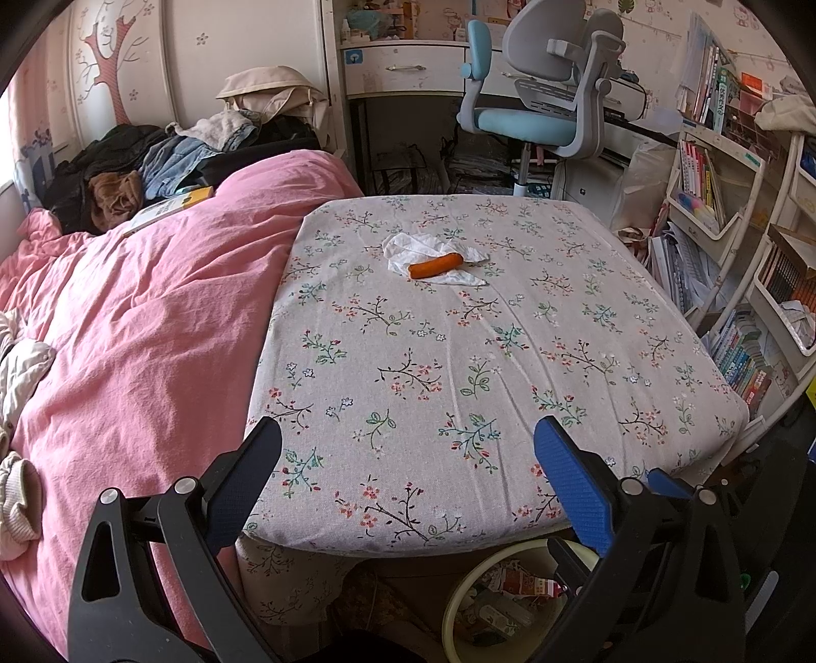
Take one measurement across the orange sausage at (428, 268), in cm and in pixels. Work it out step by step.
Real size ≈ 6.4 cm
Endpoints: (409, 274), (463, 258)
Apparent size = sqrt((463 - 409)^2 + (274 - 258)^2) = 56 px
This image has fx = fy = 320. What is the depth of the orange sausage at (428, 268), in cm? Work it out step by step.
Distance = focal length * real size / apparent size = 320 * 6.4 / 56 = 36.6 cm
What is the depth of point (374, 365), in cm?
26.3
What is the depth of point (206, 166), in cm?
56.7
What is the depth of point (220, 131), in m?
0.605
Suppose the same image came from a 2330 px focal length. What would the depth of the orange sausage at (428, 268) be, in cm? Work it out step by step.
Distance = focal length * real size / apparent size = 2330 * 6.4 / 56 = 266.3 cm
